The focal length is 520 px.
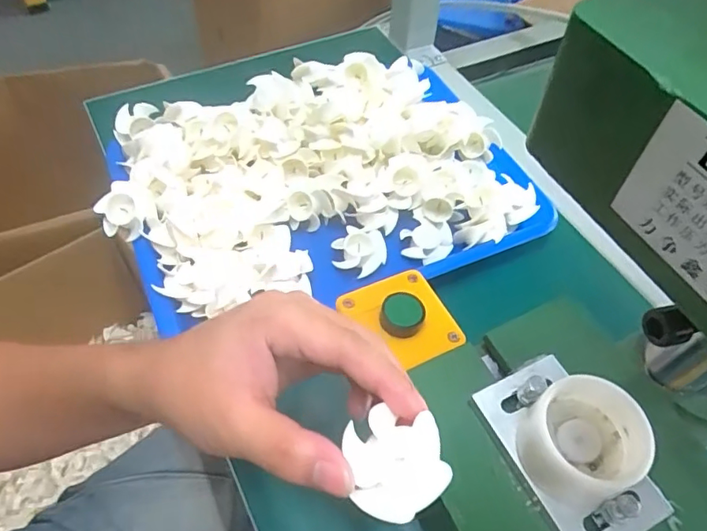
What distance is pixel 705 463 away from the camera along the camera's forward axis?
0.30 m

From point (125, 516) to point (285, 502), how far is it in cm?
22.2

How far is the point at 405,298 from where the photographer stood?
34.3cm

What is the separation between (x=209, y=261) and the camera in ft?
1.30

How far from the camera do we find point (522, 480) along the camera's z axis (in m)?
0.29

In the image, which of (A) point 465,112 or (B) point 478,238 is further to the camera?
(A) point 465,112

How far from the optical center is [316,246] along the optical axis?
0.43 m

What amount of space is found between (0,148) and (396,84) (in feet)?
3.48

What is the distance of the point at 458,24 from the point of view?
2.221 feet

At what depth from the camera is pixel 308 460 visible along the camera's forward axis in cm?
20.2

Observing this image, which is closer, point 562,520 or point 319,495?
point 562,520

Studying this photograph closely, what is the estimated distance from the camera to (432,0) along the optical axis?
23.14 inches

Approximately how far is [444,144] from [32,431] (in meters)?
0.38

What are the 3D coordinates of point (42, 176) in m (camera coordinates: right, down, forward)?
(-0.709, -0.202, 1.193)

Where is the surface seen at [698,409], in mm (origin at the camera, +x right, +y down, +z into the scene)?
(208, 87, 316)

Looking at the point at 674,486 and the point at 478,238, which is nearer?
the point at 674,486

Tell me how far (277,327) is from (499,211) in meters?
0.26

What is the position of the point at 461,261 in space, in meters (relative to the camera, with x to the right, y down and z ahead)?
(0.085, -0.003, 0.413)

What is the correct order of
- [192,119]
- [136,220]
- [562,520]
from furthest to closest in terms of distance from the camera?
[192,119], [136,220], [562,520]

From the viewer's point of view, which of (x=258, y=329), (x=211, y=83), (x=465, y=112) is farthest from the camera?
(x=211, y=83)

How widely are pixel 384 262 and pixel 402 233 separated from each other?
0.03 m

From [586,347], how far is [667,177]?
10.34 inches

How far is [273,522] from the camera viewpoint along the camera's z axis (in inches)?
12.51
